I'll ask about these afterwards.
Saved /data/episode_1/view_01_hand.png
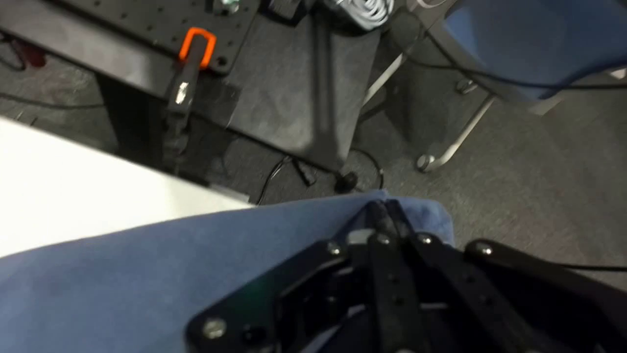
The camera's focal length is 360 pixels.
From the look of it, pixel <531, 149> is 150.4 centimeters from the camera.
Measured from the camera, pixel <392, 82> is 136.4 centimeters away.
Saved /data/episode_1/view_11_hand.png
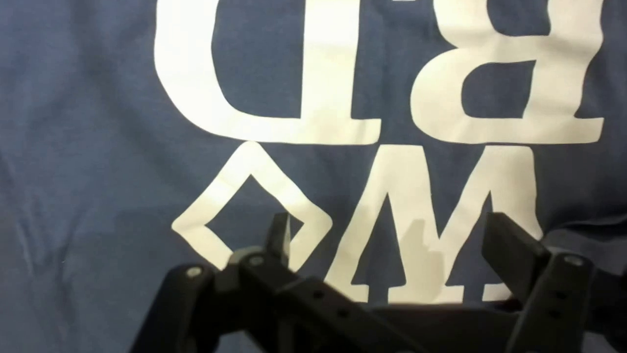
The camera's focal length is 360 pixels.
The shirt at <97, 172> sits 21.0 centimeters from the camera.
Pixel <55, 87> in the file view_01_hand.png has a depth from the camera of 101.1 centimeters.
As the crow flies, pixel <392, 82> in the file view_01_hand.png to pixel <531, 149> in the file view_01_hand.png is 67.2 centimeters.
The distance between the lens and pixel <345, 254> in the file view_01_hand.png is 11.8 centimeters.
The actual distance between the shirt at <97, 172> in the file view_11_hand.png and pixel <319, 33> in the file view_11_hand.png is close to 15.0 centimeters.
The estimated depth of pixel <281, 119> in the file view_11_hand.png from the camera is 20.2 centimeters.
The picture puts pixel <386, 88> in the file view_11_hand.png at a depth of 19.8 centimeters.
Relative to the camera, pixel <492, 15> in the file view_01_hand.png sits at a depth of 81.6 centimeters.
